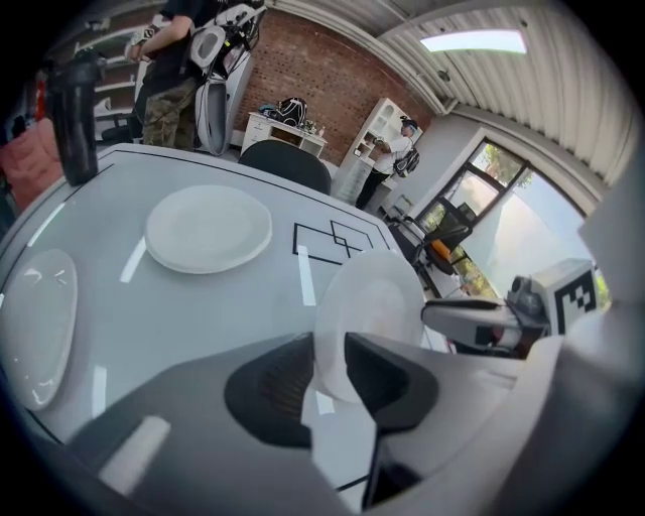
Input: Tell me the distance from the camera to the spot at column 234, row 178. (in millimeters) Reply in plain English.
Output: The camera is separated from the spot at column 234, row 178 by 237 millimetres.
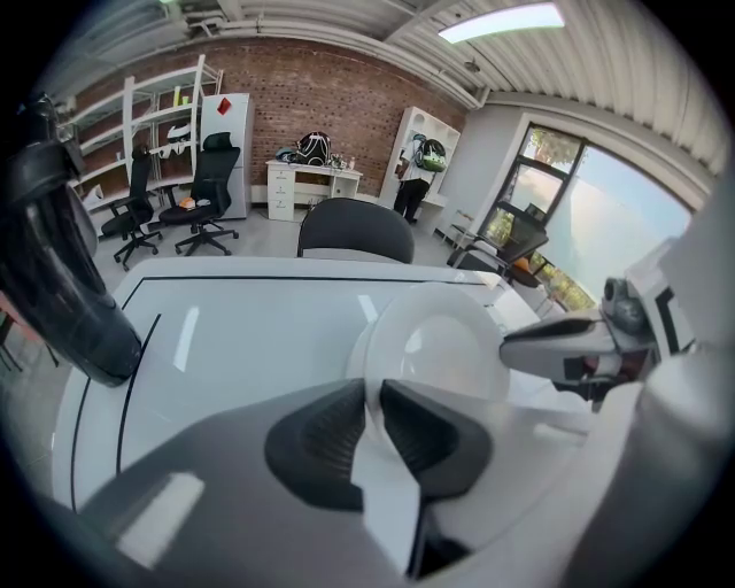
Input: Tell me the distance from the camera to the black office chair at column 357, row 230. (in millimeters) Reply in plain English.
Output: The camera is separated from the black office chair at column 357, row 230 by 610 millimetres.
